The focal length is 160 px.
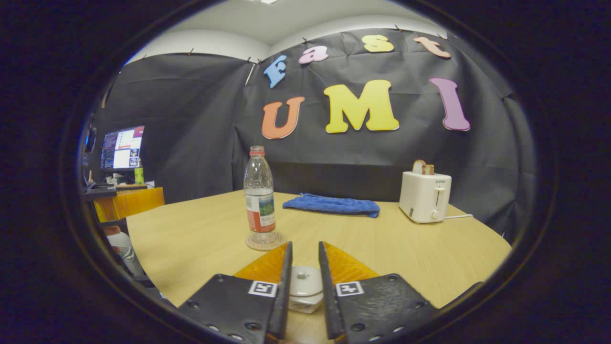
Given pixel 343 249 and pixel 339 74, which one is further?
pixel 339 74

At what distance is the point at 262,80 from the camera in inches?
39.95

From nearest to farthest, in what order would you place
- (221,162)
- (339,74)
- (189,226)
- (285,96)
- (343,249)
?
(343,249), (189,226), (339,74), (285,96), (221,162)

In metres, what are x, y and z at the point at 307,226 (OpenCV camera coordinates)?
(0.001, 0.161, 0.411)

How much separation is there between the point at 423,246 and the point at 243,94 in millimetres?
1558

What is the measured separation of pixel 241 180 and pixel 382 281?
111.7 centimetres

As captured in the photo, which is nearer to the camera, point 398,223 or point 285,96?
point 398,223

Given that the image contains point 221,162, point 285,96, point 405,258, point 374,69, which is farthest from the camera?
point 221,162

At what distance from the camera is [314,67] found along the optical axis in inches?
30.19

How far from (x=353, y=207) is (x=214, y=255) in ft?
1.500

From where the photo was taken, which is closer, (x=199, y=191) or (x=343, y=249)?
(x=343, y=249)

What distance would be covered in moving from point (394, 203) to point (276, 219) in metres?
0.507

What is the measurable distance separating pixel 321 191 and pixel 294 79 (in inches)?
34.25

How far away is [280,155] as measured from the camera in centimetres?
86.7

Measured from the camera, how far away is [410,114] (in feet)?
1.654

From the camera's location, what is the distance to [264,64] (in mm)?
1025

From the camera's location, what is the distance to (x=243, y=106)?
106.3 cm

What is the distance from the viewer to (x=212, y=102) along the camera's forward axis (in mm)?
919

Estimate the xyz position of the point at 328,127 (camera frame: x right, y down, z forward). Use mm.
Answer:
(110, -280, 732)

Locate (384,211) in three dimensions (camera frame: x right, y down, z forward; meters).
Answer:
(0.290, 0.152, 0.505)

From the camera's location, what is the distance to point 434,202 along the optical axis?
1.049ft

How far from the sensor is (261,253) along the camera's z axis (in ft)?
0.857

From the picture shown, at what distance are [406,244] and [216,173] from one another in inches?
46.43
